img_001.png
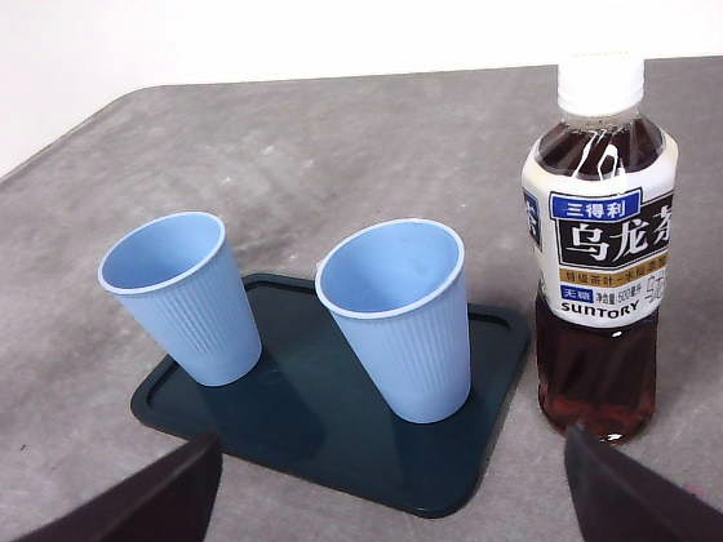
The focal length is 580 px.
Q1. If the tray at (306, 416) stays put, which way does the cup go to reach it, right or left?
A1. right

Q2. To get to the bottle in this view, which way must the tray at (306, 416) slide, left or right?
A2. right

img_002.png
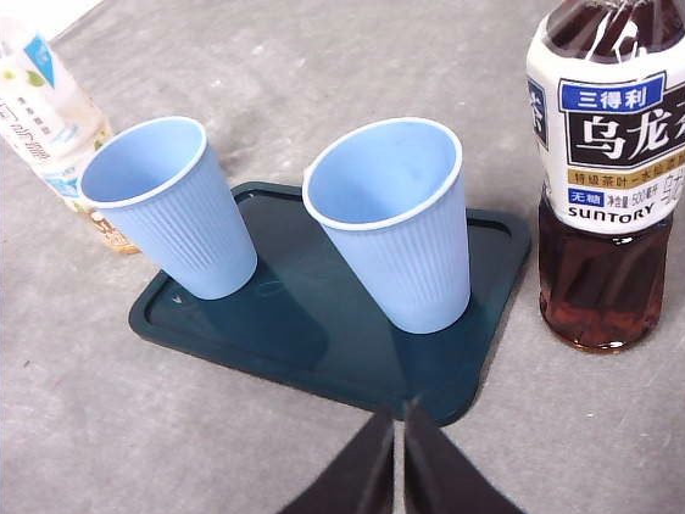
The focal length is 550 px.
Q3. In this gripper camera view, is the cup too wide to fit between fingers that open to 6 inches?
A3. no

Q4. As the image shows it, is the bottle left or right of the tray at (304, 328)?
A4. left

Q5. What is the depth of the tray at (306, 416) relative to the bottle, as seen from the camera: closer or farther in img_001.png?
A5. farther

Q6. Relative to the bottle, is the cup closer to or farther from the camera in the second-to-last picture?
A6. farther

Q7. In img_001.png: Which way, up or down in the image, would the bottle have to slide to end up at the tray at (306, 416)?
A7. down

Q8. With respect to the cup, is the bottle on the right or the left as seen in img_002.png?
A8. left

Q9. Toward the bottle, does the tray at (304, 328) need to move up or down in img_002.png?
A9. up

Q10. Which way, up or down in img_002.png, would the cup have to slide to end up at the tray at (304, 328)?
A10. down

